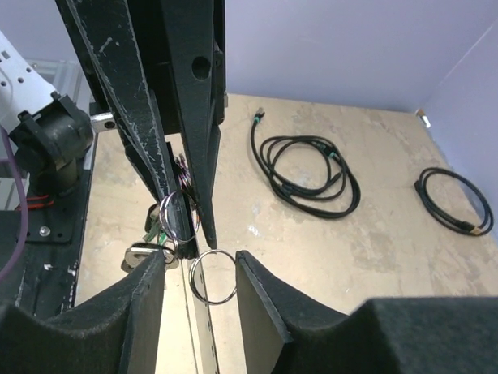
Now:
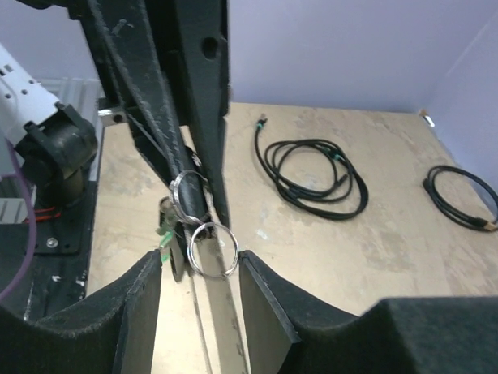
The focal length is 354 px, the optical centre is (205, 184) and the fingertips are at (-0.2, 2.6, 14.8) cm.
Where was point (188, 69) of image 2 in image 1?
[178, 90]
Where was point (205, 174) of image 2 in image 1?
[193, 196]
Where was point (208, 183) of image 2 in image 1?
[195, 205]
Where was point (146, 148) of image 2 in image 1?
[136, 159]
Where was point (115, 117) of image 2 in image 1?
[106, 123]
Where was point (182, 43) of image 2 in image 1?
[172, 62]
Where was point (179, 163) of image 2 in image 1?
[166, 186]
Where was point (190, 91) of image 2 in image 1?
[179, 112]
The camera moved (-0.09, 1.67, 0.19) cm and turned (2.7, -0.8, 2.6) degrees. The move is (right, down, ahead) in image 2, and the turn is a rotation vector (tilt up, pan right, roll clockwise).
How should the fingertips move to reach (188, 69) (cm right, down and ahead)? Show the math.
In image 1: (178, 90)
Lens distortion: small
Corrected for the turn = (178, 90) rotated by (-2.7, 0.8, -2.6) degrees = (179, 109)
Disparity in y = 109 - 69 = 40 px
Pixels from centre = 109 - 184 = -75 px
Depth = (focal length * move down - pixels from centre * move ahead) / disparity = (354 * 1.67 - (-75) * 0.19) / 40 = (591.18 - (-14.25)) / 40 = 605.43 / 40 = 15.1 cm
Right of the camera = (x - centre x) * depth / focal length = (188 - 205) * 15.1 / 354 = -0.7 cm
Down from the camera = (y - centre y) * depth / focal length = (69 - 184) * 15.1 / 354 = -4.9 cm
Offset = (right, down, depth) - fingertips = (-0.7, -4.9, 15.1) - (-0.2, 2.6, 14.8) = (-0.5, -7.5, 0.3) cm
If I closed now, would that point be between the fingertips? no
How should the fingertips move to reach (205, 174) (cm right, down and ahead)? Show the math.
In image 1: (193, 196)
Lens distortion: small
Corrected for the turn = (193, 196) rotated by (-2.7, 0.8, -2.6) degrees = (199, 213)
Disparity in y = 213 - 174 = 39 px
Pixels from centre = 213 - 184 = 29 px
Depth = (focal length * move down - pixels from centre * move ahead) / disparity = (354 * 1.67 - 29 * 0.19) / 39 = (591.18 - 5.51) / 39 = 585.67 / 39 = 15.0 cm
Right of the camera = (x - centre x) * depth / focal length = (205 - 205) * 15.0 / 354 = 0.0 cm
Down from the camera = (y - centre y) * depth / focal length = (174 - 184) * 15.0 / 354 = -0.4 cm
Offset = (right, down, depth) - fingertips = (0.0, -0.4, 15.0) - (-0.2, 2.6, 14.8) = (0.2, -3.0, 0.2) cm
If I closed now, would that point be between the fingertips? no
